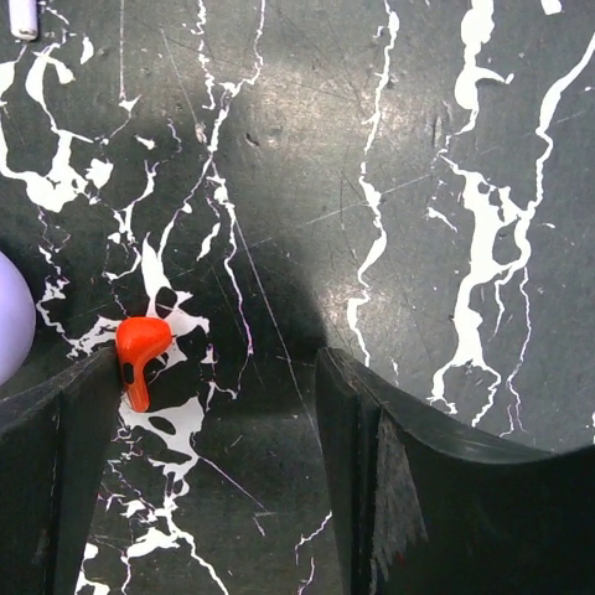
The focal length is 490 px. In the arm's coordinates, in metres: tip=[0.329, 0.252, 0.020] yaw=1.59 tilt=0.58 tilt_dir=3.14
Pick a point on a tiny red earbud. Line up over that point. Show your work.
Tiny red earbud: pixel (141, 335)
Where the gripper would land: (217, 350)
Gap right in the picture ≈ -0.021 m
Gap up in the picture ≈ 0.009 m
Picture right, in the arm's axes = (cos(yaw), sin(yaw)) = (cos(1.59), sin(1.59)) = (-0.019, 1.000)
Picture up, in the arm's axes = (-sin(yaw), cos(yaw)) = (-1.000, -0.019)
Move = gap right × picture right + gap up × picture up = -0.021 × (-0.019, 1.000) + 0.009 × (-1.000, -0.019) = (-0.009, -0.021) m
New position = tip + move = (0.329, 0.252) + (-0.009, -0.021) = (0.320, 0.231) m
Length of the move = √((-0.009)² + (-0.021)²) = 0.023 m
Lined up to begin with (within 0.02 m)? 0.023 ≥ 0.02, so no
